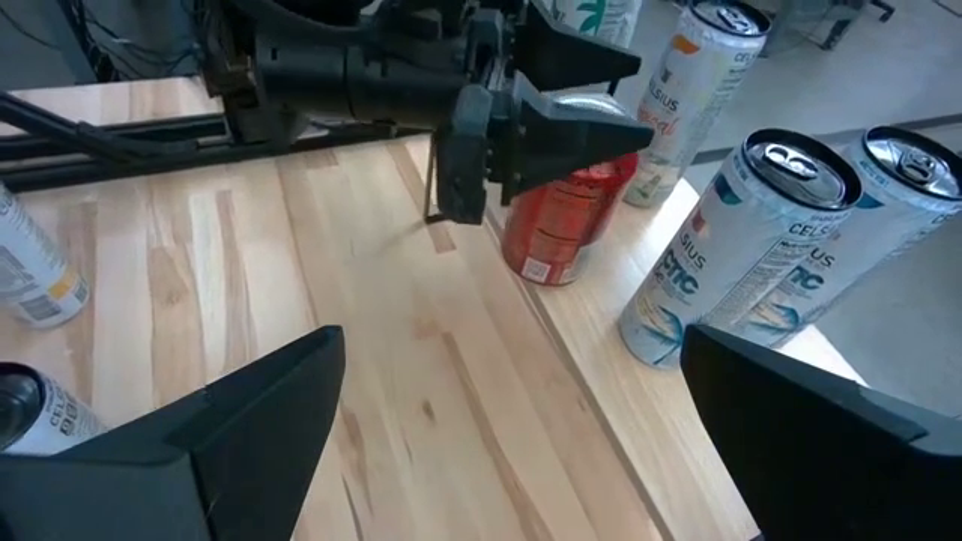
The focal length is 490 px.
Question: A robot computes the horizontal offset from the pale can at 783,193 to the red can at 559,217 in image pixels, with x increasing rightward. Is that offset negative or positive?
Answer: negative

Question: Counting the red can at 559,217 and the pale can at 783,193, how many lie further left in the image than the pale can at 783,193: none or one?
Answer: one

